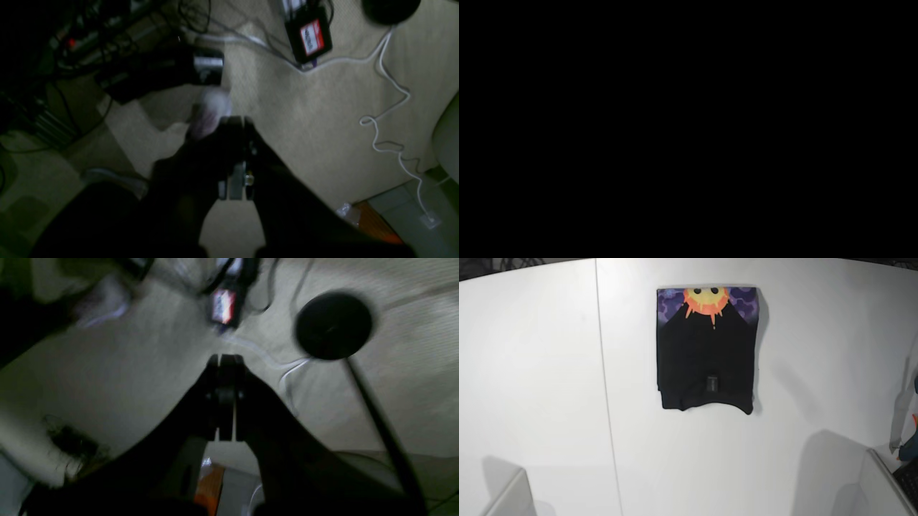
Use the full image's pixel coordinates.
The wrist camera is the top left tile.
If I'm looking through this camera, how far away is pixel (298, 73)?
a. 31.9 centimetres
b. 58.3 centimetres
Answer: a.
